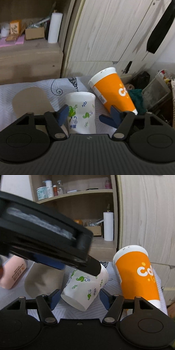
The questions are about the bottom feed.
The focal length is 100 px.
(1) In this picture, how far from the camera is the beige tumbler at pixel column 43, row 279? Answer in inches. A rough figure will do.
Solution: about 6 inches
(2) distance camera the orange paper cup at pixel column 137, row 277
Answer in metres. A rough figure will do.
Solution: about 0.15 metres
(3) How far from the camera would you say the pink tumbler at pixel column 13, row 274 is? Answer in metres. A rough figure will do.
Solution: about 0.22 metres
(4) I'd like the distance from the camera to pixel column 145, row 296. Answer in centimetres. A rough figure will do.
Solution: about 12 centimetres
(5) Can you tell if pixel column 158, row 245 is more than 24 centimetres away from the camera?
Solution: yes
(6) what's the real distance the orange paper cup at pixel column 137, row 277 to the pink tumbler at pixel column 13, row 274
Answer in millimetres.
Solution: about 296 millimetres
